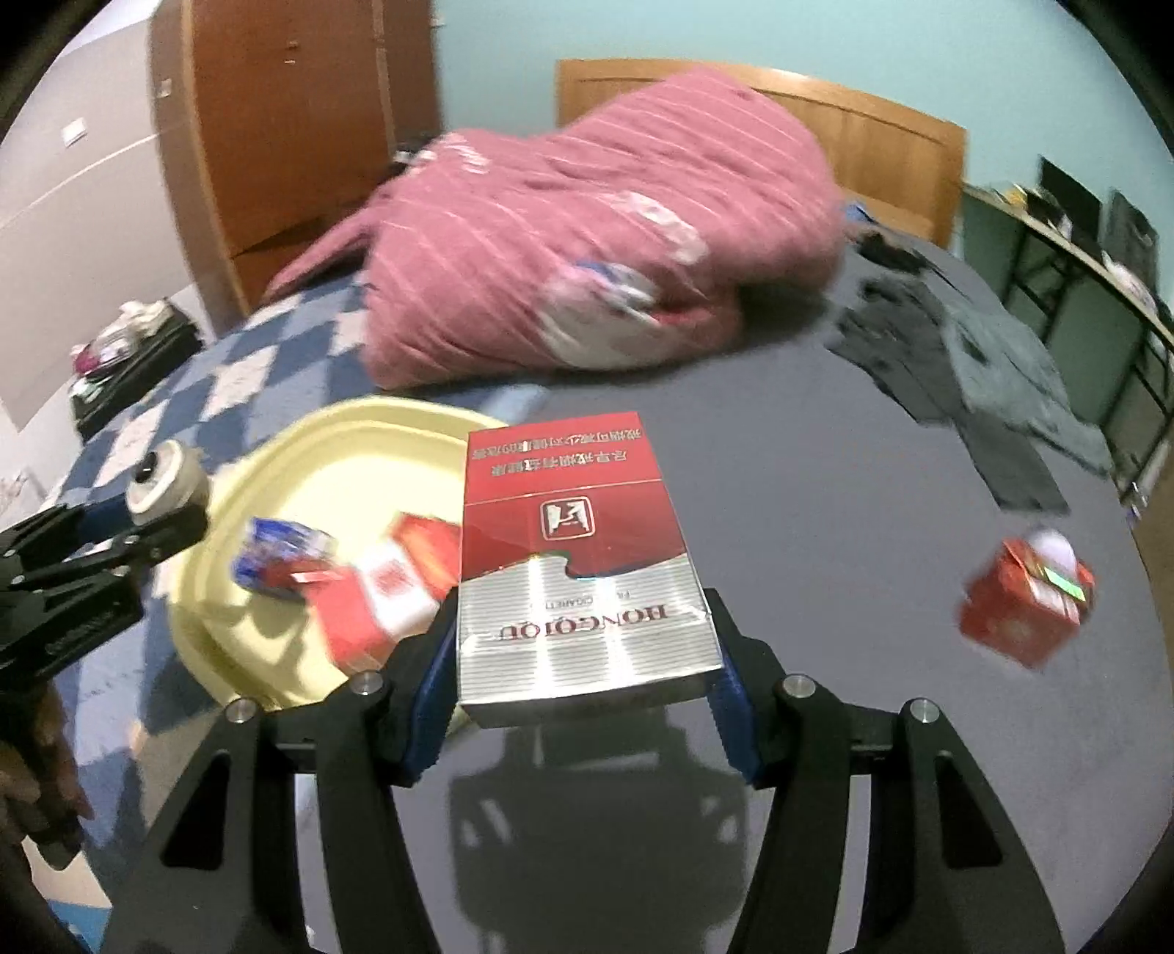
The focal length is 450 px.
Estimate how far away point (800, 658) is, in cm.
22.6
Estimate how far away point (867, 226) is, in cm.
87.5
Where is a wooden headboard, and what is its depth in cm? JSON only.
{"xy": [894, 157], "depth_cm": 89.5}
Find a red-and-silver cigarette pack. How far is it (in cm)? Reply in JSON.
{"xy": [585, 610], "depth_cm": 9.4}
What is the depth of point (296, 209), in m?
1.04
